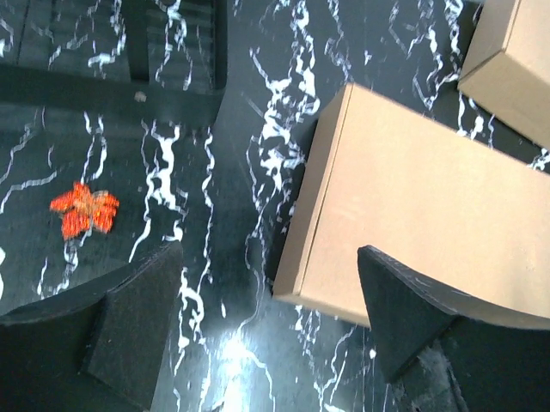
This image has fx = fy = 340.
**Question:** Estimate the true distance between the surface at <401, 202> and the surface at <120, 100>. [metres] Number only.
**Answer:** 0.229

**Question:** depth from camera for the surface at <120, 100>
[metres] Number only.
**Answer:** 0.242

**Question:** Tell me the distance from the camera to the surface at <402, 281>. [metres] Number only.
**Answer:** 0.100

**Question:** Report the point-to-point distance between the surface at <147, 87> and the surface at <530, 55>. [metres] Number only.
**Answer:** 0.392

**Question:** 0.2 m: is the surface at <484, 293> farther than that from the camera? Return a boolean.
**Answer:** true

